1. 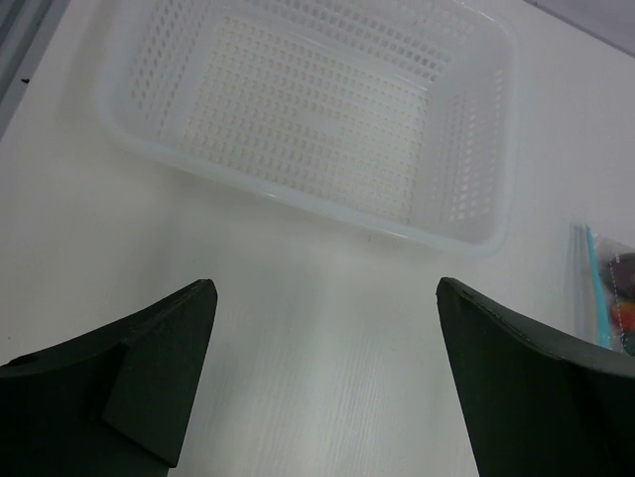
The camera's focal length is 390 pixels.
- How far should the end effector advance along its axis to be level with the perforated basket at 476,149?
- Moving straight along its axis, the tool tip reaches the level of the perforated basket at 476,149 after 240 mm.
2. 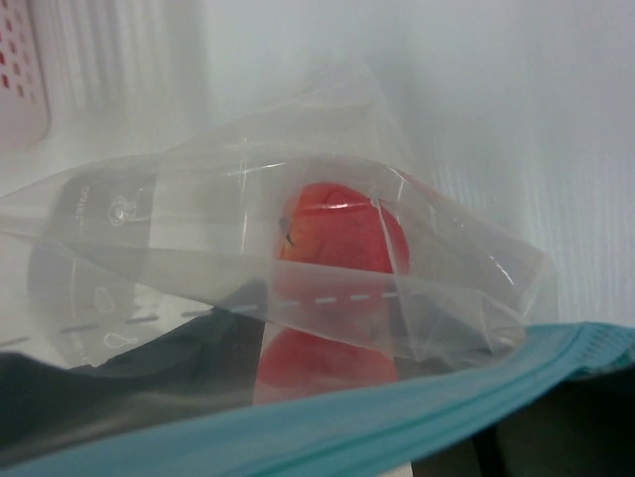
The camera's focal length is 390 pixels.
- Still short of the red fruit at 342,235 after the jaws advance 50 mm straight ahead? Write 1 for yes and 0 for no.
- 0
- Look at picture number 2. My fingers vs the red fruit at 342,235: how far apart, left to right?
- Measured left/right from the fingertips, the red fruit at 342,235 sits 8 mm to the right.
